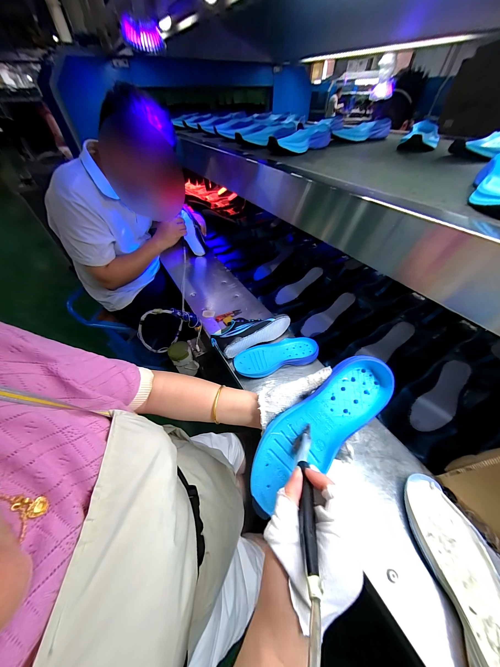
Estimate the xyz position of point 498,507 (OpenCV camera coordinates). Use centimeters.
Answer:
(41.7, 29.2, 35.4)

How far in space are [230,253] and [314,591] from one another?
1.148 meters

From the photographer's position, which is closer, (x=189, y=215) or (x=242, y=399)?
(x=242, y=399)

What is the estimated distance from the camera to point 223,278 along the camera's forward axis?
93.1 cm

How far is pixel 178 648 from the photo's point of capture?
0.588 ft

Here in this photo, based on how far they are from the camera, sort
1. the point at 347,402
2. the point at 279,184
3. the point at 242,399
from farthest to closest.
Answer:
the point at 279,184 → the point at 242,399 → the point at 347,402

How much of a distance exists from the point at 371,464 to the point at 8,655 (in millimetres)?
540

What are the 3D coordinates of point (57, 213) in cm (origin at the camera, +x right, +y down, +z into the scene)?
(-62.5, -39.0, 68.7)

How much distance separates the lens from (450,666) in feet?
0.986

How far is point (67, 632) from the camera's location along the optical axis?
12.9cm

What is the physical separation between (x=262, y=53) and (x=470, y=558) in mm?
2100

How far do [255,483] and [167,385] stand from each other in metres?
0.193

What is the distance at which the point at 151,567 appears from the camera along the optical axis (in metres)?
0.178

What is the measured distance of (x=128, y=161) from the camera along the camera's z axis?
2.552 feet

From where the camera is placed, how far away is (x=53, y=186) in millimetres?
658

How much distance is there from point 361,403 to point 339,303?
1.753ft

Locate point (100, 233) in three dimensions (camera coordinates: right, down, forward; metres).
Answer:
(-0.506, -0.339, 0.715)

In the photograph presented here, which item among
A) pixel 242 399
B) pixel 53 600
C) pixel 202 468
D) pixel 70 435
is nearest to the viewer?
pixel 53 600

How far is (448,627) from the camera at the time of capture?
32.4cm

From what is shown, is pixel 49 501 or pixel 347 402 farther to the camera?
pixel 347 402

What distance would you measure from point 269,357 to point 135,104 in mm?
819

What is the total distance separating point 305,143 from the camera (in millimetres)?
635
